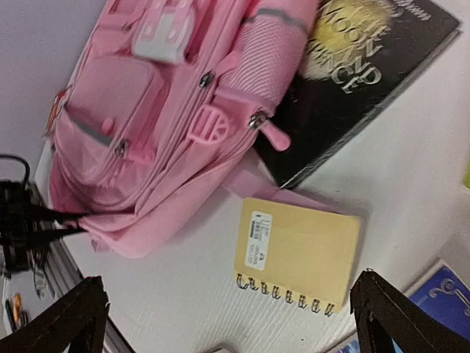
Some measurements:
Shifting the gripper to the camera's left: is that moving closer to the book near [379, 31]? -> No.
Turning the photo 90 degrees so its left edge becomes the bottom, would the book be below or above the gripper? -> Above.
